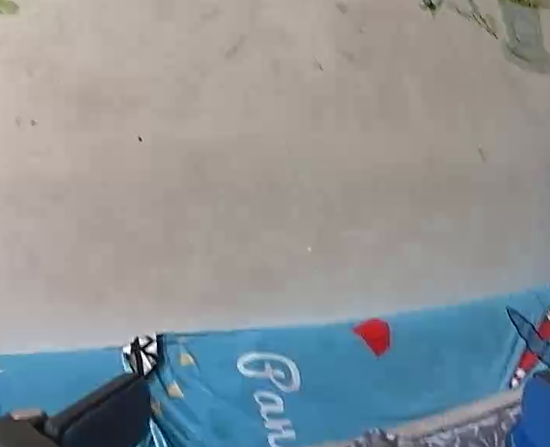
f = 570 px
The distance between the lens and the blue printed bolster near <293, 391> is 73.5 centimeters.
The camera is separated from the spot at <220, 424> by 68.4 centimeters.
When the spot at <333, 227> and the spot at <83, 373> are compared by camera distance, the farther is the spot at <333, 227>.
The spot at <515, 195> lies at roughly 111.0 centimeters from the camera.
